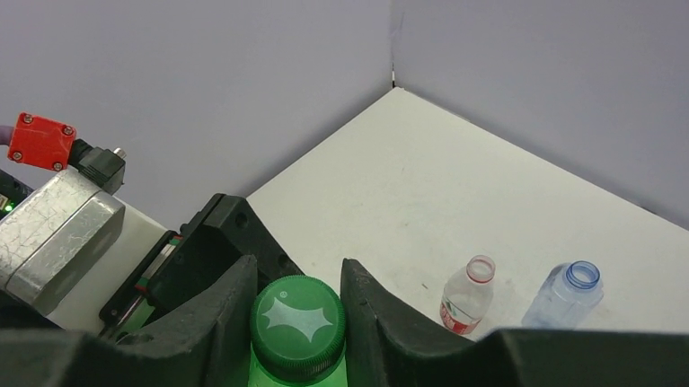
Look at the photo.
Tell me how far the end effector's fingertips are from the bottle seen at [469, 289].
Answer:
~394 millimeters
What distance is the green cap from the robot's fingertips?
Answer:
~28 millimeters
